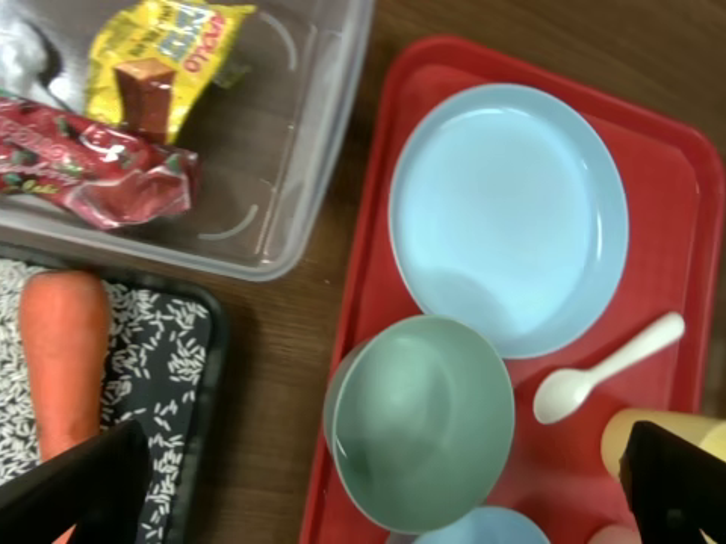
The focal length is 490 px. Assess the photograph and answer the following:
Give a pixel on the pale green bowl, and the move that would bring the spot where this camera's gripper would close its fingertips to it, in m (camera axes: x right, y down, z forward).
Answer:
(421, 420), offset (0.034, 0.064, 0.226)

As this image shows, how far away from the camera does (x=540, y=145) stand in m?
0.351

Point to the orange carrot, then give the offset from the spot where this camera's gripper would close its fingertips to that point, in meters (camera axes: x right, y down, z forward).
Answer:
(62, 355), offset (-0.148, 0.006, 0.147)

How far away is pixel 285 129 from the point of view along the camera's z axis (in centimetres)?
30.8

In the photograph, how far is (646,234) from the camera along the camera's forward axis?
0.379 meters

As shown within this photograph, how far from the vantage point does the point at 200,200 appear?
0.295m

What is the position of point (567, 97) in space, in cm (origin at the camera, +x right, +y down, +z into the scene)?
(15.2, -13.0, 35.5)

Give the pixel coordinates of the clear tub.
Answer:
[307, 168]

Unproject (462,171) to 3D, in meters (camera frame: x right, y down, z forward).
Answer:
(0.068, -0.069, 0.334)

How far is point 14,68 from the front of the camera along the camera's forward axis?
0.827ft

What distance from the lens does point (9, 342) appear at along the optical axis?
265mm

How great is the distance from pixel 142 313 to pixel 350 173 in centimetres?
15.0

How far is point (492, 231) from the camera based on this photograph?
0.339 m

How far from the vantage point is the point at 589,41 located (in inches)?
14.68

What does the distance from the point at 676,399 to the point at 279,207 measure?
1.131ft

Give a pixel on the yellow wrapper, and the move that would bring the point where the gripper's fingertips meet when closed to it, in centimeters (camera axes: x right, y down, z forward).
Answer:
(171, 38), offset (-10.3, -15.5, 16.4)

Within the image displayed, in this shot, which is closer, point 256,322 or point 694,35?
point 256,322

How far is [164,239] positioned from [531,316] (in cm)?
24.7

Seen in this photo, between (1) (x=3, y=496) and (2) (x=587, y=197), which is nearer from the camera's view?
(1) (x=3, y=496)

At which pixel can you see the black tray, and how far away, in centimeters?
(195, 440), 28.9 centimeters

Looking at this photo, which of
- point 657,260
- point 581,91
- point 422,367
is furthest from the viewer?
point 657,260

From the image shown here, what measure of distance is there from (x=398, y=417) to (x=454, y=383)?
4.4cm

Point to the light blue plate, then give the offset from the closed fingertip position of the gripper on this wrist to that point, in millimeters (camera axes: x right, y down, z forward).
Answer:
[510, 213], offset (101, -75, 249)
